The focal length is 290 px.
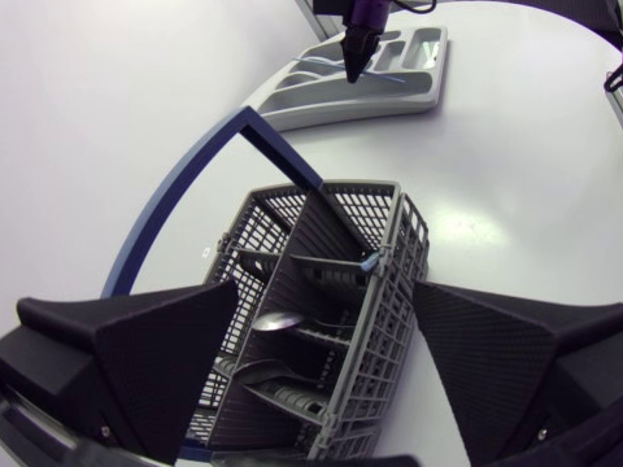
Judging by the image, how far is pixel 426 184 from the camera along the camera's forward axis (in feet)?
1.049

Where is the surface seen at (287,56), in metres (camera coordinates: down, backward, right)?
(-0.681, -0.987, -0.100)

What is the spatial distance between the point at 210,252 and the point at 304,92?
0.347 metres

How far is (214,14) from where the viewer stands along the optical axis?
702 mm

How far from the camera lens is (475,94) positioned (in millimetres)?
349

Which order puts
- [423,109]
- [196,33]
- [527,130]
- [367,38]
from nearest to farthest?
[527,130] < [367,38] < [423,109] < [196,33]

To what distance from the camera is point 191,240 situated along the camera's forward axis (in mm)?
522

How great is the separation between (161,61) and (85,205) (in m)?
0.417

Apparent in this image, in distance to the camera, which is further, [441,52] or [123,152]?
[123,152]

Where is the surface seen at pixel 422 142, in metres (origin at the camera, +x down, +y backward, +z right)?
(-0.120, -0.355, 0.147)

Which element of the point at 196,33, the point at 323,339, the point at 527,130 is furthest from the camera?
the point at 196,33

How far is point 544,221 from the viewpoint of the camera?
0.220 m

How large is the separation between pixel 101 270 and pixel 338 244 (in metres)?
0.591

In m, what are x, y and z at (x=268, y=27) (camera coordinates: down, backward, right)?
(-0.755, -0.888, -0.171)

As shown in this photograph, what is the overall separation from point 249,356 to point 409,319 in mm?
126

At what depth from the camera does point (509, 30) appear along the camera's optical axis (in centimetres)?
38.2

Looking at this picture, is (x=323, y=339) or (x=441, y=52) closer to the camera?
(x=323, y=339)

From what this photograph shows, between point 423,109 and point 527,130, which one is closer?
point 527,130

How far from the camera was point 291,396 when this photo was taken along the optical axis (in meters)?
0.175

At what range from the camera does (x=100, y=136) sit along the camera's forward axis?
0.517 m

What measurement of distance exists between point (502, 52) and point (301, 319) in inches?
20.99

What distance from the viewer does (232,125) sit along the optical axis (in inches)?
6.18

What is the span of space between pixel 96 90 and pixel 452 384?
2.536 feet
